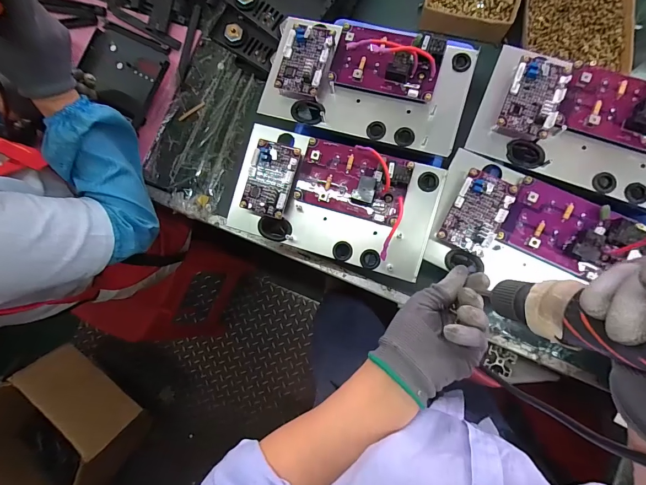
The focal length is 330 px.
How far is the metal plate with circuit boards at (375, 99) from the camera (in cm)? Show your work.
Endpoints: (274, 57), (465, 103)
True size ≈ 24.9 cm
Size in the image = √((465 - 274)² + (103 - 57)²) = 196 px
Distance = focal length · true size / size in the image = 330 · 24.9 / 196 = 41.9 cm
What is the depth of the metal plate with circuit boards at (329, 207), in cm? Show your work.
Endpoints: (240, 172), (432, 228)
True size ≈ 25.2 cm
Size in the image = √((432 - 240)² + (228 - 172)²) = 200 px
Distance = focal length · true size / size in the image = 330 · 25.2 / 200 = 41.6 cm
